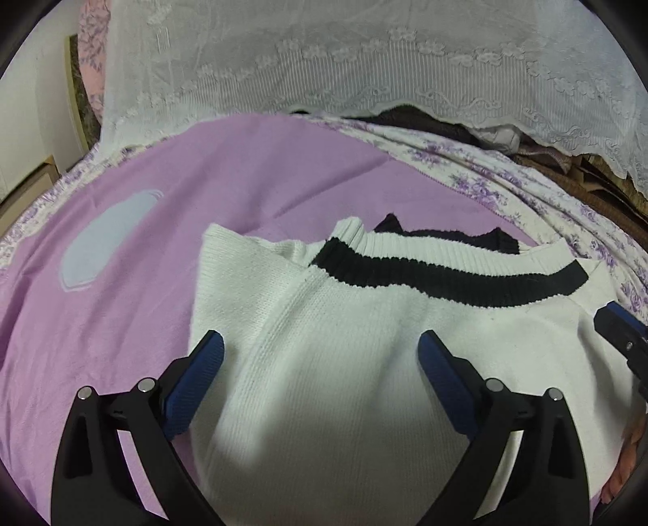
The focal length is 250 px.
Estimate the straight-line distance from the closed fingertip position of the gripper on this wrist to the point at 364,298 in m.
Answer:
0.029

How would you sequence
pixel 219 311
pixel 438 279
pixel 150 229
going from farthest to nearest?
1. pixel 150 229
2. pixel 438 279
3. pixel 219 311

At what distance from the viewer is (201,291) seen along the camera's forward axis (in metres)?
0.126

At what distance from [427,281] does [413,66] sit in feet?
1.482

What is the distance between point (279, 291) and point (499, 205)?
0.906 feet

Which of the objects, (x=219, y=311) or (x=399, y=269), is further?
(x=399, y=269)

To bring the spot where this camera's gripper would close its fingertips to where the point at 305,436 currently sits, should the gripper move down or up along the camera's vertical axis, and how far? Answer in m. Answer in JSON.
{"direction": "down", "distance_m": 0.037}

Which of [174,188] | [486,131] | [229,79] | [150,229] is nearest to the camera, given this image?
[150,229]

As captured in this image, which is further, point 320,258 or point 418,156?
point 418,156

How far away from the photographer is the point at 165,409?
6.0 centimetres

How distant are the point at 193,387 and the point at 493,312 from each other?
6.80 inches

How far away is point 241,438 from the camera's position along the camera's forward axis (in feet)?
0.275

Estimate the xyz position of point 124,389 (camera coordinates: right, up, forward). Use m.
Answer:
(-0.110, -0.069, 0.094)

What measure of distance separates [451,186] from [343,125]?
0.214m

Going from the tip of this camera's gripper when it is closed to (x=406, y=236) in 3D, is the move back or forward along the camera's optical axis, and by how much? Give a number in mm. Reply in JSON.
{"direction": "forward", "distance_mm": 56}

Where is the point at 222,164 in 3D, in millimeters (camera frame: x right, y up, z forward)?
(-119, 125, 270)

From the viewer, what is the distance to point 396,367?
0.110m

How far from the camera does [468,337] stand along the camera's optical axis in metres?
0.123

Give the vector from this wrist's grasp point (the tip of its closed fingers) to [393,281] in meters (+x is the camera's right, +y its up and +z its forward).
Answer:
(0.042, 0.026, 0.009)

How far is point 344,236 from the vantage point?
0.522 feet

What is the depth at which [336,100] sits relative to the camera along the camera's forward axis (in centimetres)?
43.7

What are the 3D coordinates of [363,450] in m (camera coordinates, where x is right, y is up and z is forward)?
(0.018, -0.079, 0.084)

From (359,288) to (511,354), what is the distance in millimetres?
105

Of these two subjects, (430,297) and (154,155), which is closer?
(430,297)

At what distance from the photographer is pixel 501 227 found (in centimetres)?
21.2

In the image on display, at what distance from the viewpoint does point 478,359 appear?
0.111 meters

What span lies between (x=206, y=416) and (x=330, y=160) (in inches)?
10.87
